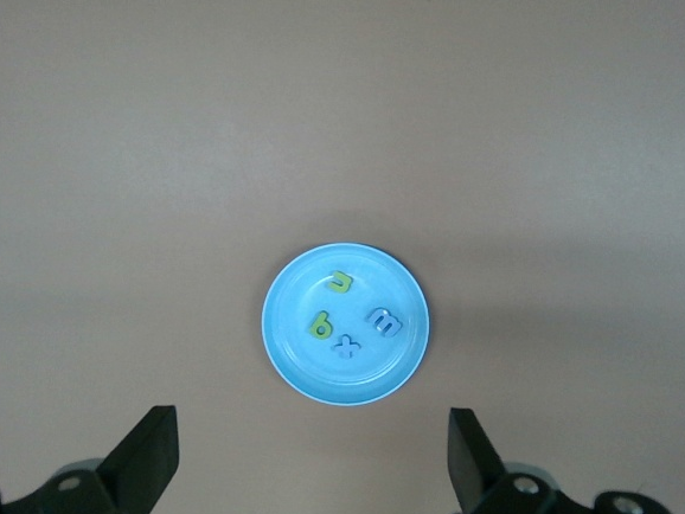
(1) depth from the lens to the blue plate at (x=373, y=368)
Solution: 22.5 inches
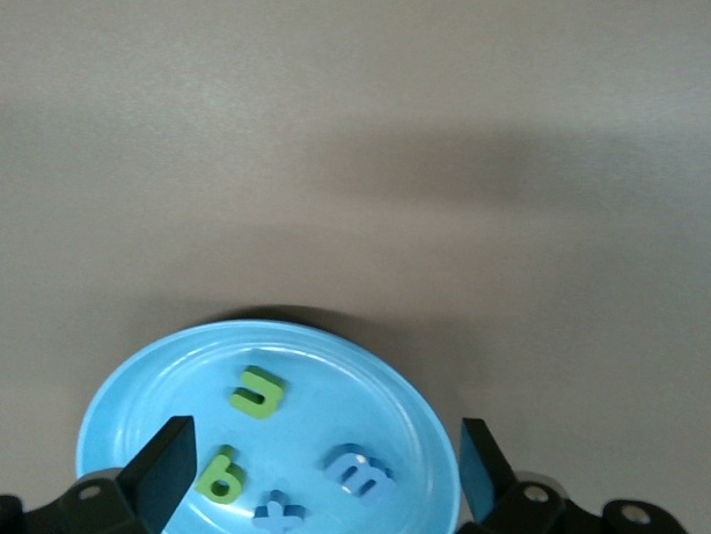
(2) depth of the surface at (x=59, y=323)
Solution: 9.3 inches
